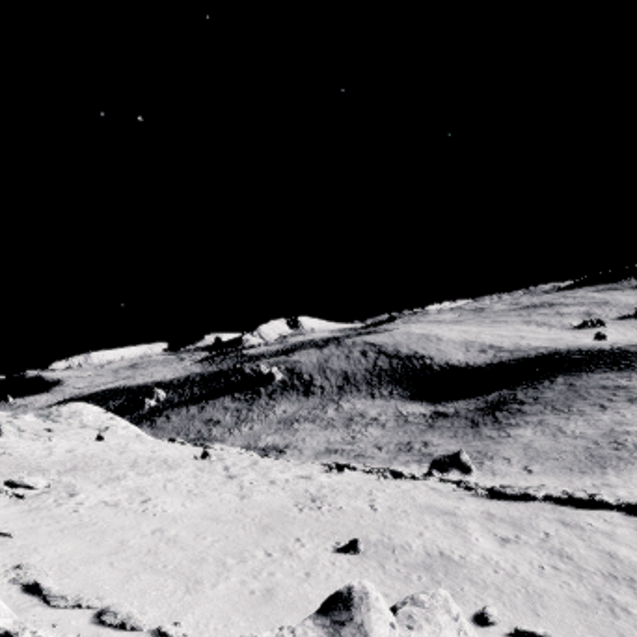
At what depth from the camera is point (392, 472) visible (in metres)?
29.8

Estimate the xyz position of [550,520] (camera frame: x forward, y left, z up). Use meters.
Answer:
(19.36, -7.84, -6.79)

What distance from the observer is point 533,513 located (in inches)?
800

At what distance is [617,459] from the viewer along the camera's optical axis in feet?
132

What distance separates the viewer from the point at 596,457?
41.7m

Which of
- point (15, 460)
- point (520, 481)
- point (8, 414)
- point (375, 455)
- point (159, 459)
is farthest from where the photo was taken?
point (375, 455)

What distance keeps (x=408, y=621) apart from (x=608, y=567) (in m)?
11.6

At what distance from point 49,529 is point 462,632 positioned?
12.6m

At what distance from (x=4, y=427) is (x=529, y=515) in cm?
2568

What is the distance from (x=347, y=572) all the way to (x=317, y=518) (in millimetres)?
4881

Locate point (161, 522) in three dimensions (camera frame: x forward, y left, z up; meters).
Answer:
(17.80, 4.28, -5.76)

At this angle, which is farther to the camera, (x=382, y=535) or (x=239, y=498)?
(x=239, y=498)

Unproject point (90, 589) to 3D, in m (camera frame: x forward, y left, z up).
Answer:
(12.26, 4.23, -5.17)

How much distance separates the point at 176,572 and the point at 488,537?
911 centimetres

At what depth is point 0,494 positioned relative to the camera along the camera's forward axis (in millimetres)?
19225

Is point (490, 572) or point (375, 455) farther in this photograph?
point (375, 455)

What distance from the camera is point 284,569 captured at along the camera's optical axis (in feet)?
47.8

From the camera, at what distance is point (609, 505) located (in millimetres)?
21728

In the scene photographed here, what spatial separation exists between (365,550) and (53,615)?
7.95 meters

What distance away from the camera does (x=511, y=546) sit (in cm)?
1671

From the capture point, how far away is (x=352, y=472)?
1209 inches

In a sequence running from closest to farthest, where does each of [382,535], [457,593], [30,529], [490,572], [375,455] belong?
[457,593], [490,572], [30,529], [382,535], [375,455]

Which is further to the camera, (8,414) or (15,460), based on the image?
(8,414)
